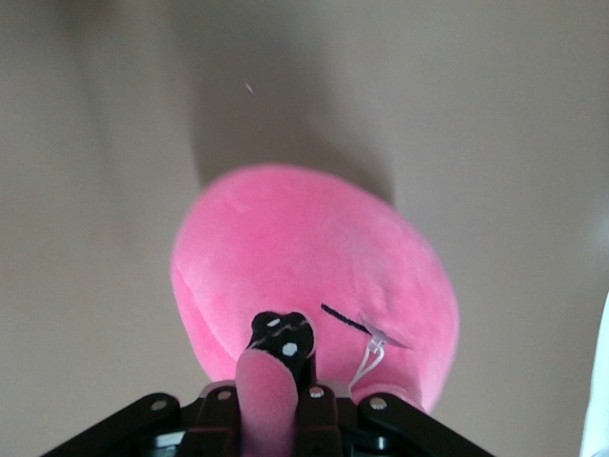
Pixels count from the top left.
- proximity winner the spot at column 287, row 68 vs the spot at column 316, row 416: the spot at column 316, row 416
- proximity winner the spot at column 89, row 150 vs the spot at column 559, row 387: the spot at column 89, row 150
- proximity winner the spot at column 157, row 65 vs the spot at column 299, row 400: the spot at column 299, row 400
- the spot at column 148, row 34 z distance from camera: 31.7 centimetres
- the spot at column 89, row 150 ↔ the spot at column 157, row 65 distance: 10.4 centimetres
